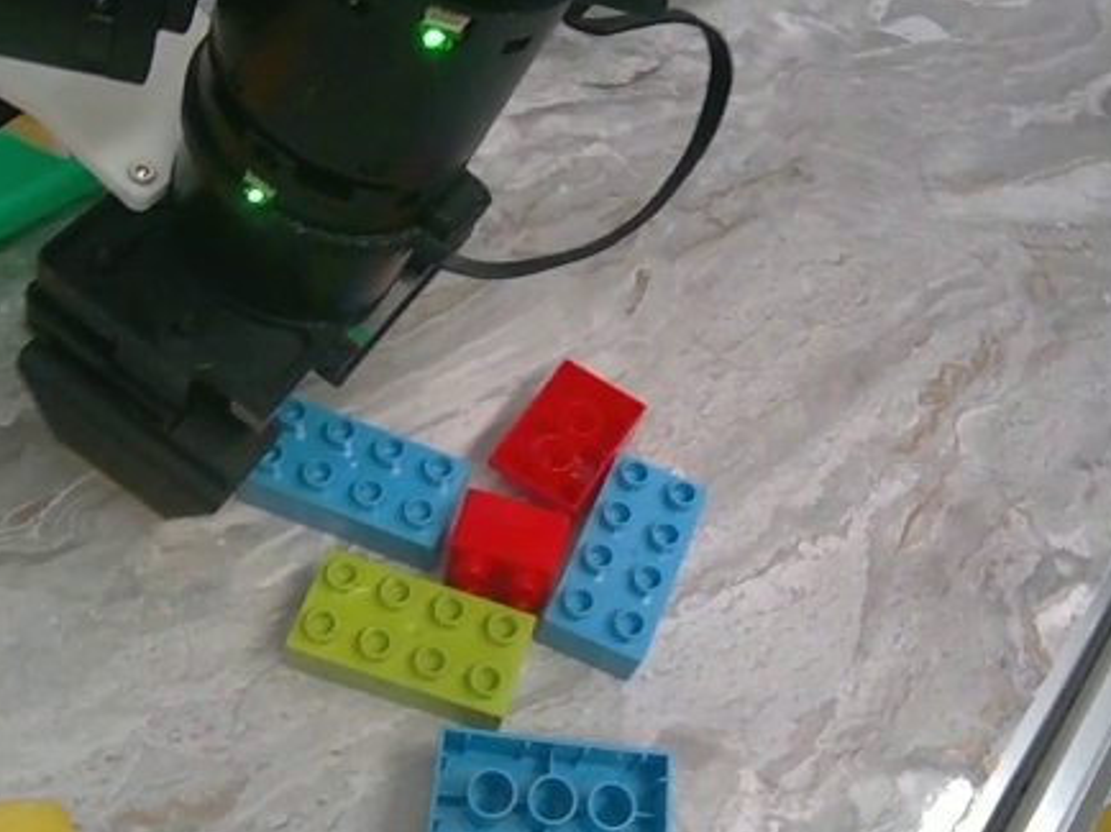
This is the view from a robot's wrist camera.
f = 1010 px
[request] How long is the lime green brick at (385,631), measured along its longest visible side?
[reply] Roughly 6.4 centimetres.
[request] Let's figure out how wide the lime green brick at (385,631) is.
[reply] Roughly 3.4 centimetres.
